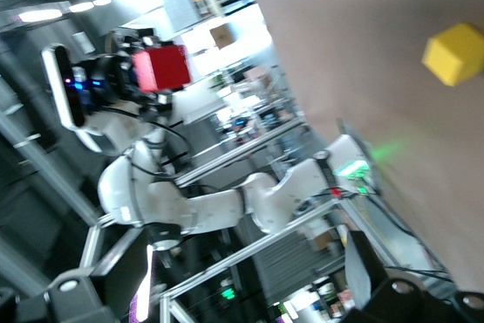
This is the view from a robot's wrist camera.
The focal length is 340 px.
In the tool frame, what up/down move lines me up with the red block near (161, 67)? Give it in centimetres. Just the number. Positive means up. 8.6
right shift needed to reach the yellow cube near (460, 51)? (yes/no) yes
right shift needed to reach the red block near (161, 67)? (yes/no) no
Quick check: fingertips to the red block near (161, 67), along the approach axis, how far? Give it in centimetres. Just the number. 18.2
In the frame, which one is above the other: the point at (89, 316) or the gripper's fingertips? the gripper's fingertips
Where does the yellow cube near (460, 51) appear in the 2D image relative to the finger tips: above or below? above
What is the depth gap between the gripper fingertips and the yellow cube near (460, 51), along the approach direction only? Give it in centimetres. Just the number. 24.8
